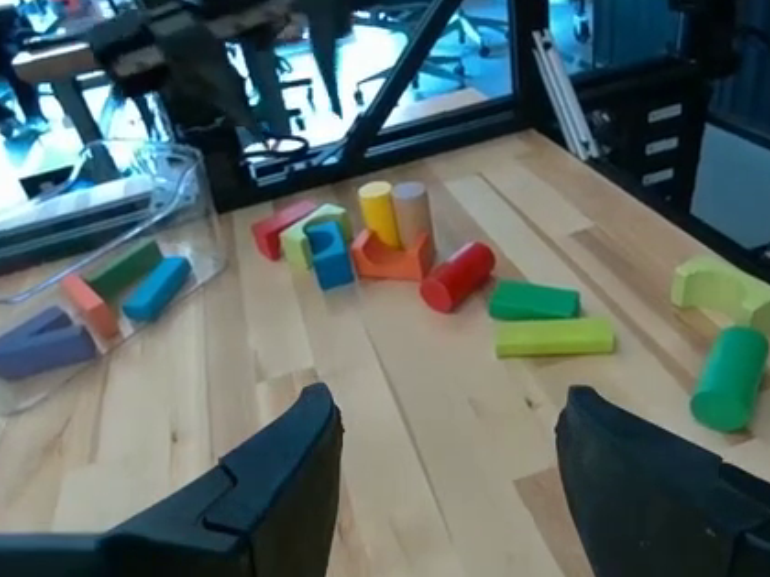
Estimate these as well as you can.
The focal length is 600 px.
I need to move sideways to line up with the red cylinder at (462, 273), and the move is 42 mm to the right.
The sideways correction needed to align the end effector with the green cylinder at (723, 402) is 167 mm to the right.
